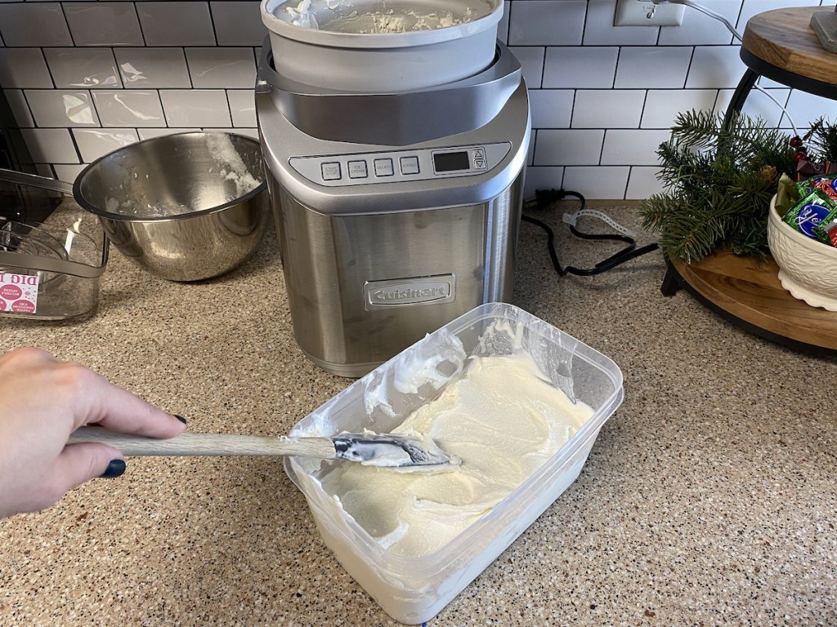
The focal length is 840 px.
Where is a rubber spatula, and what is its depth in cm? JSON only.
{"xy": [279, 446], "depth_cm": 56.5}
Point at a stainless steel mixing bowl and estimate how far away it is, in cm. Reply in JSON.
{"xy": [180, 202], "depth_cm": 91.8}
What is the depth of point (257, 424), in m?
0.717
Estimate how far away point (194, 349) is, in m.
0.793
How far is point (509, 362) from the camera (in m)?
0.729
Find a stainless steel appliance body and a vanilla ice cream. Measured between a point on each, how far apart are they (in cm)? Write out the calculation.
Stainless steel appliance body: at (391, 207), depth ≈ 66.2 cm
Vanilla ice cream: at (472, 433), depth ≈ 67.0 cm
Gap across the image ≈ 19.0 cm
Depth gap = 67.0 - 66.2 = 0.8 cm
Distance = sqrt(gap across the image^2 + depth gap^2) = sqrt(19.0^2 + 0.8^2) = 19.0 cm
